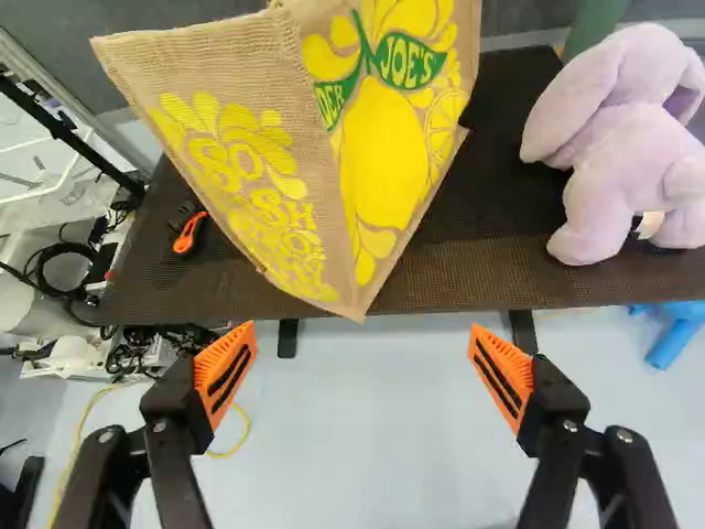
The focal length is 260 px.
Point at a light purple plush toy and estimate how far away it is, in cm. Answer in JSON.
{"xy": [610, 118], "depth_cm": 32.1}
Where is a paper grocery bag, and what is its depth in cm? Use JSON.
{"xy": [304, 115], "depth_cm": 17.6}
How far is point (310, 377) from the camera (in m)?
0.96
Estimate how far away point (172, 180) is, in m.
0.60
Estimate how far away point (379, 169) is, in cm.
35.6
